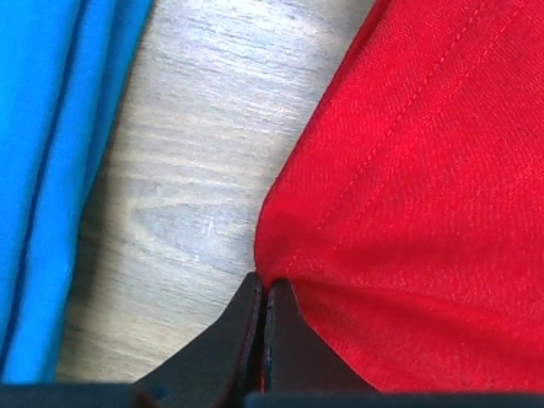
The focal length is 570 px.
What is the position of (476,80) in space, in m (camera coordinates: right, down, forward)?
(0.046, -0.028, 0.127)

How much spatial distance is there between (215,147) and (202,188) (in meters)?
0.012

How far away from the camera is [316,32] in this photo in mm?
136

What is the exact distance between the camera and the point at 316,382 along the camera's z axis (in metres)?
0.079

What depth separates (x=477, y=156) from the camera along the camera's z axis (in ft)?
0.430

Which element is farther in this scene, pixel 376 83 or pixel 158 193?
pixel 158 193

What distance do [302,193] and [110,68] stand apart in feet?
0.178

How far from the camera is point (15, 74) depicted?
0.125m

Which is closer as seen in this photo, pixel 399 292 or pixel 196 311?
pixel 399 292

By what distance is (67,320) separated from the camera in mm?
168

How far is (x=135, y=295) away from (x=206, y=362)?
8.0cm

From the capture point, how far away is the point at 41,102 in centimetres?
12.6

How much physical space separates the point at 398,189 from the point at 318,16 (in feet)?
0.148

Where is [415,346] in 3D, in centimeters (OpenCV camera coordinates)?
(3.7, 3.7, 14.4)

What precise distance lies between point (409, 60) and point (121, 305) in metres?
0.103

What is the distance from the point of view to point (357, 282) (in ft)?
0.459

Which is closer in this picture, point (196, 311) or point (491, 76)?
point (491, 76)

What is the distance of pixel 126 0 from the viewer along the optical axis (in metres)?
0.132

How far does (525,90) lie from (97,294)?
0.125 m

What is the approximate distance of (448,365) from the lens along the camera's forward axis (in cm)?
14.5

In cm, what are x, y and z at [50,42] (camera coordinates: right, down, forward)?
(-4.7, -3.4, 12.3)
